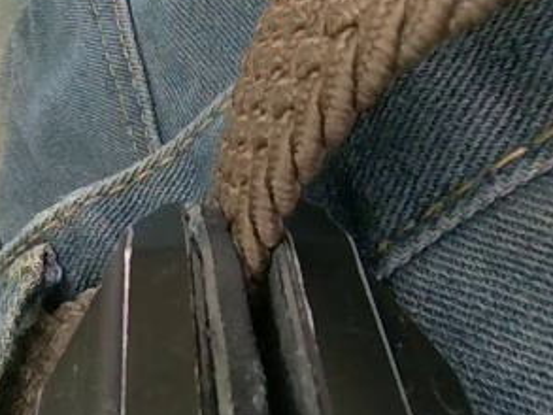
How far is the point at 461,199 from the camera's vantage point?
0.09m

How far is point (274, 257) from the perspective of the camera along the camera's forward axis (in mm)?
75

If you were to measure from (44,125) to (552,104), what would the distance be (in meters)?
0.11

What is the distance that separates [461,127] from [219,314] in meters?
0.04

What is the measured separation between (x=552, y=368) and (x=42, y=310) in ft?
0.23

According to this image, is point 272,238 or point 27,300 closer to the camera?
point 272,238

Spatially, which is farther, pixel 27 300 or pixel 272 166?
pixel 27 300

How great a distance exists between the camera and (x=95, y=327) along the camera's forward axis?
6.7 centimetres

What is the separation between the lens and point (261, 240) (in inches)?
3.00

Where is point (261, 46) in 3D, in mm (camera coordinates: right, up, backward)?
(-2, 18, -80)

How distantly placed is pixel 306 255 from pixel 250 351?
12 millimetres

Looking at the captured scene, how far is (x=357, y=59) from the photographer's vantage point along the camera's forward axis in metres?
0.07

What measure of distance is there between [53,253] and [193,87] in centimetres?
3.7

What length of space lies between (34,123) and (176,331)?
0.12m

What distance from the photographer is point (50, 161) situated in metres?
0.16

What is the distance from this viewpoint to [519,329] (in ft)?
0.28

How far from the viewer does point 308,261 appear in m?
0.07

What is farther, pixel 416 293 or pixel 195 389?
pixel 416 293

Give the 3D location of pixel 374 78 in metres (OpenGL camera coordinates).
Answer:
(0.009, 0.012, -0.071)

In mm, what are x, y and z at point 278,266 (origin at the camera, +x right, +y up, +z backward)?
(0, -6, -73)

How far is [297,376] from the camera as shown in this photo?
64 millimetres
